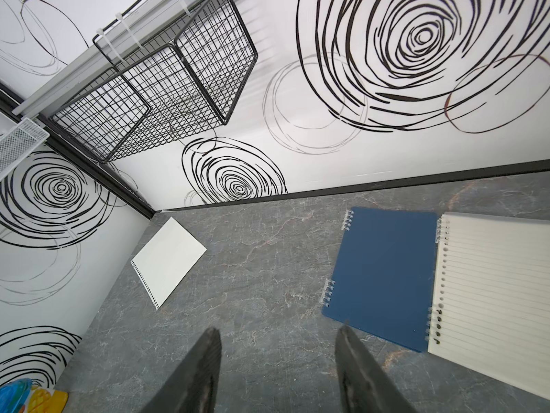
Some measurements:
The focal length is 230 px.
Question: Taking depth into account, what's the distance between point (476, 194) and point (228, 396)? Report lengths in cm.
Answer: 53.4 centimeters

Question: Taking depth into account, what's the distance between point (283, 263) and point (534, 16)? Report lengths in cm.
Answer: 48.9 centimeters

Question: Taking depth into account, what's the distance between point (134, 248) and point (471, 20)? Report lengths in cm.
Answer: 100.3 centimeters

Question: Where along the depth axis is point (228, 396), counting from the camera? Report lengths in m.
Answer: 0.389 meters

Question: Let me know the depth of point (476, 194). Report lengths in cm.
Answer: 39.5 centimeters

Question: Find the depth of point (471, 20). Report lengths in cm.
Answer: 29.0 centimeters

